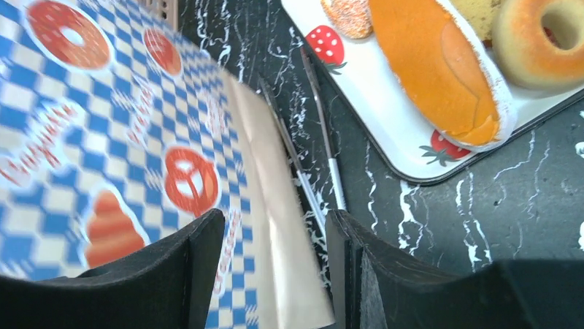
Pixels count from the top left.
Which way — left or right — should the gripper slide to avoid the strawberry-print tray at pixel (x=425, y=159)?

Left

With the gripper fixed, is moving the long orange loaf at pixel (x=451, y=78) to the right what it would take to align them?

No

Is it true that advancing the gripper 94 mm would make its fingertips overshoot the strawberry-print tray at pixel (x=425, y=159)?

No

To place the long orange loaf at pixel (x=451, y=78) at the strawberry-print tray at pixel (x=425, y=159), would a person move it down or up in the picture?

Down

